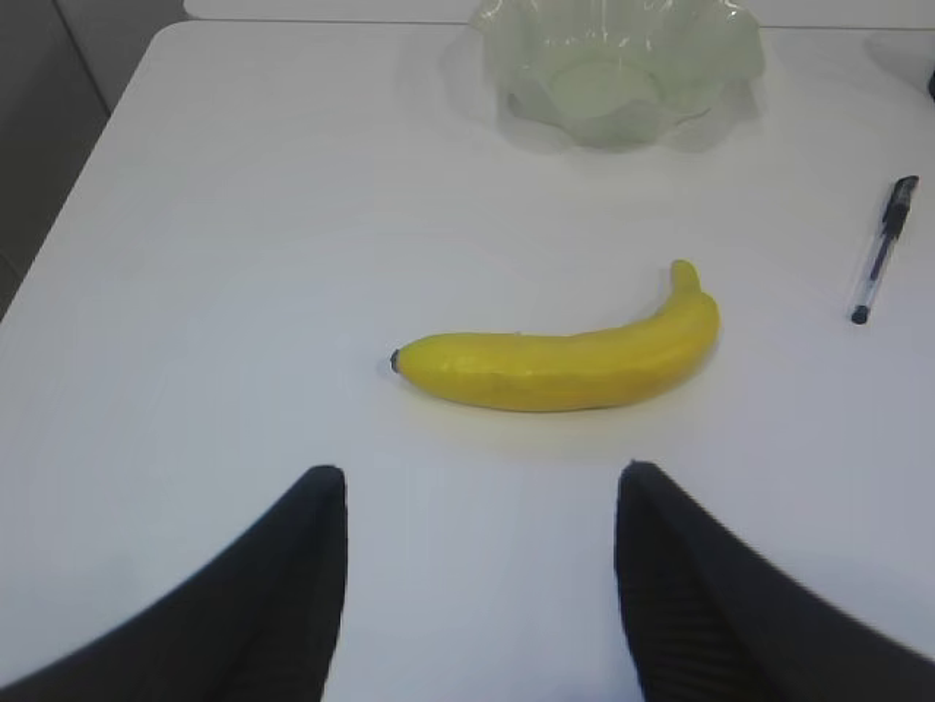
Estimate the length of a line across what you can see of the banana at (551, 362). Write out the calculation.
Real size ≈ 16.3 cm
Edge pixels: (439, 397), (718, 312)
Size in pixels = √((718 - 439)² + (397 - 312)²) = 292 px
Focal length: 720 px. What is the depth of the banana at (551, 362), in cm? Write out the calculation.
Distance = focal length × real size / size in pixels = 720 × 16.3 / 292 = 40.2 cm
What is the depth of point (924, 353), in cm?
42.5
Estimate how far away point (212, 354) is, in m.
0.419
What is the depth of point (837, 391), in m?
0.408
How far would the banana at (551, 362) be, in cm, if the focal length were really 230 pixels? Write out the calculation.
Distance = focal length × real size / size in pixels = 230 × 16.3 / 292 = 12.8 cm
